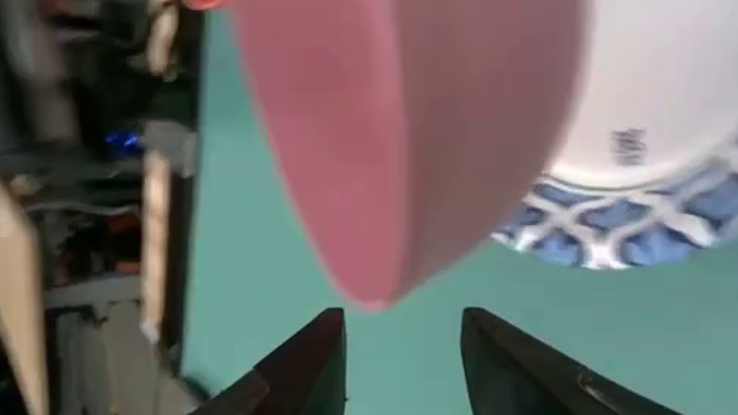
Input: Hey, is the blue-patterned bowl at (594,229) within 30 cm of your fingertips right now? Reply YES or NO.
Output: YES
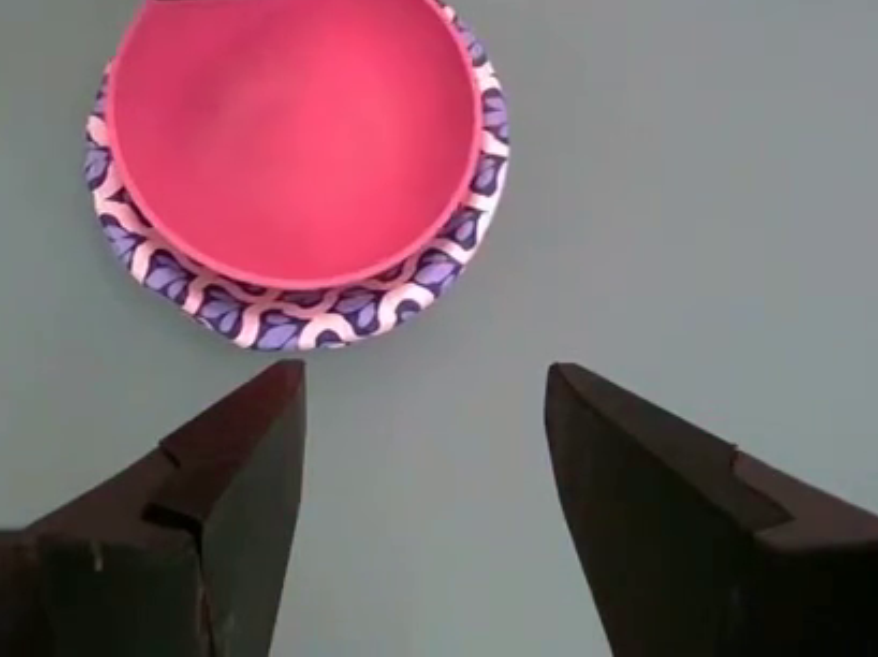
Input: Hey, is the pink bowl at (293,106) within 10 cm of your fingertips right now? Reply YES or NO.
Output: NO
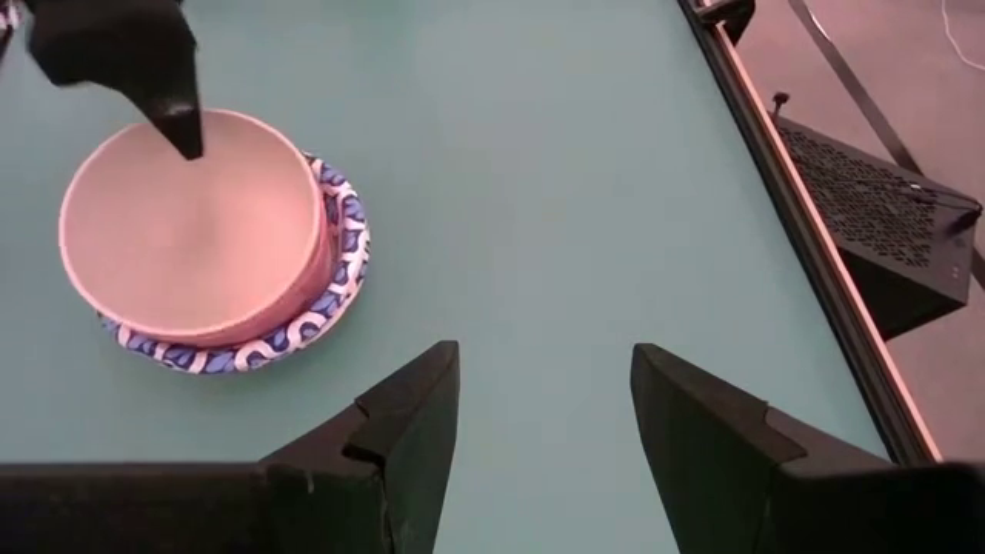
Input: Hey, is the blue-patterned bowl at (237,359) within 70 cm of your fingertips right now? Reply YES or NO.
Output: YES
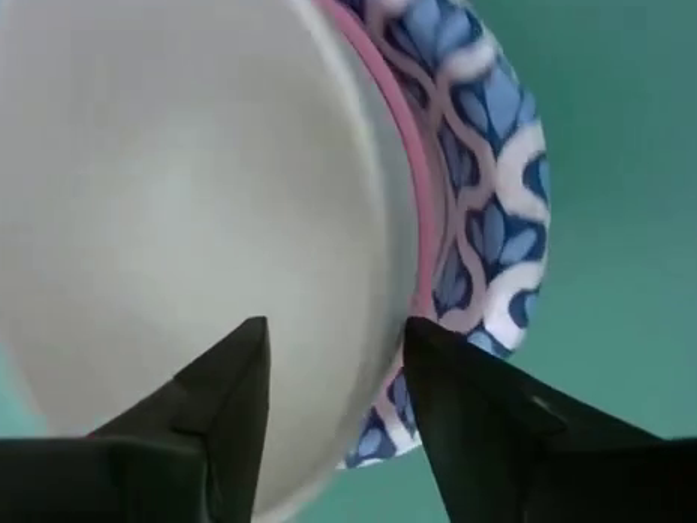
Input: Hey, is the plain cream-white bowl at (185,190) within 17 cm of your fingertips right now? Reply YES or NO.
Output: YES
